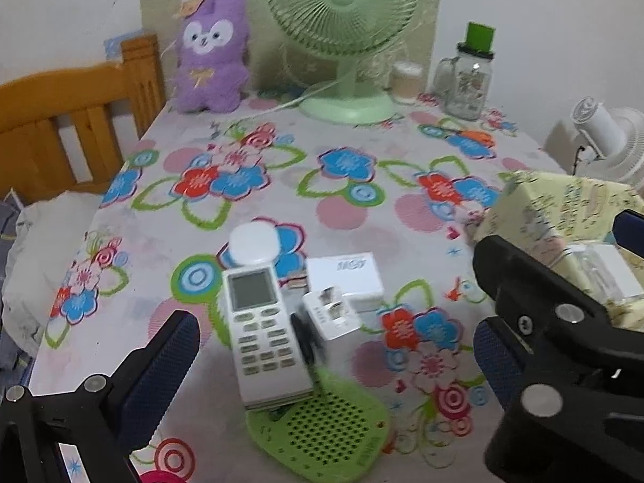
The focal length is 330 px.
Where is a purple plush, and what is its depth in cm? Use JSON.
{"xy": [212, 53], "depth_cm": 47.0}
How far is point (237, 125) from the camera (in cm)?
49.2
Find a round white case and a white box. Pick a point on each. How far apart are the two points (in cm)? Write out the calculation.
Round white case: at (253, 245), depth ~ 28.5 cm
White box: at (346, 276), depth ~ 25.4 cm
Gap in the image plane ~ 8.3 cm
Depth gap = 28.5 - 25.4 = 3.1 cm
Total distance = sqrt(gap in the image plane**2 + depth gap**2) = sqrt(8.3**2 + 3.1**2) = 8.9 cm
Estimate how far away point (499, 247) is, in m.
0.092
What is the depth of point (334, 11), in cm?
36.2
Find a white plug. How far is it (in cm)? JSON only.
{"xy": [331, 315], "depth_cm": 20.6}
